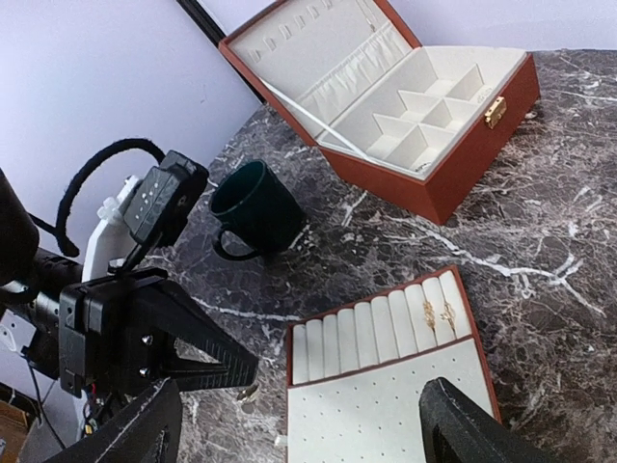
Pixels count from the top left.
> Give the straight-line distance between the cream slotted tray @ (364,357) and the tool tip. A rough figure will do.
approx 15 cm
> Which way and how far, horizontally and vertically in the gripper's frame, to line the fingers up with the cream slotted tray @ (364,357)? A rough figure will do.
5 cm right, 10 cm down
